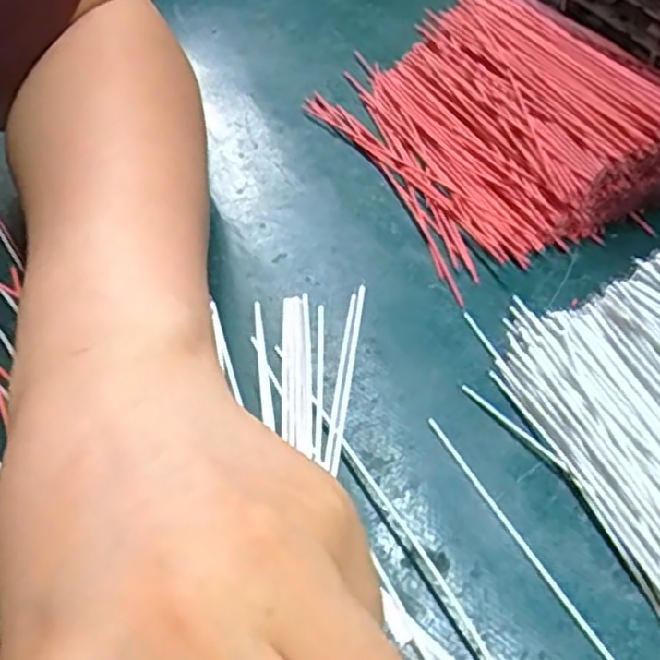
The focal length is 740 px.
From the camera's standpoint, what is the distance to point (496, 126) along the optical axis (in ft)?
1.054

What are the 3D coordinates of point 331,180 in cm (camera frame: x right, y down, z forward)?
(0.1, -6.7, 32.8)

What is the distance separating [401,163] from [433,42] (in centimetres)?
8.3

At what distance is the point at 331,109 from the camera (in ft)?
1.197

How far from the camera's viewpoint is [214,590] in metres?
0.116

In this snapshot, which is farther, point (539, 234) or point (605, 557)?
point (539, 234)

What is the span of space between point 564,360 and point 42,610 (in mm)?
178

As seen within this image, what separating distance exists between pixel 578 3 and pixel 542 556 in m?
0.291

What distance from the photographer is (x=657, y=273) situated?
24.6 cm

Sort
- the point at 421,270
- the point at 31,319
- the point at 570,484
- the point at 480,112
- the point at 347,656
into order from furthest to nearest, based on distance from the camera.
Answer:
the point at 480,112 → the point at 421,270 → the point at 570,484 → the point at 31,319 → the point at 347,656

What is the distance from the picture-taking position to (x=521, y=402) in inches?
9.28

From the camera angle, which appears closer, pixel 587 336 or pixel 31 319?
pixel 31 319

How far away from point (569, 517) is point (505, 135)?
174 millimetres

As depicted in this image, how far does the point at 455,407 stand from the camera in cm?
23.8

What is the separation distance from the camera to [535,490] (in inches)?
8.52

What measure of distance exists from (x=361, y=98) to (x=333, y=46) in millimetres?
64

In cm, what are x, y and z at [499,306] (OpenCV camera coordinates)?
(6.2, -0.8, 26.5)

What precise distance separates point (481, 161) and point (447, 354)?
4.25 inches

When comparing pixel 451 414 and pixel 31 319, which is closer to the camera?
pixel 31 319

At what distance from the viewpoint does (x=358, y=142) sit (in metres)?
0.346

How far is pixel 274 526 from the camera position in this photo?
0.411 ft

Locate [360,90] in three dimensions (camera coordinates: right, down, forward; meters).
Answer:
(0.016, -0.123, 0.375)

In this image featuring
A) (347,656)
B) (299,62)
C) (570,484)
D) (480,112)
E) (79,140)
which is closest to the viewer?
(347,656)
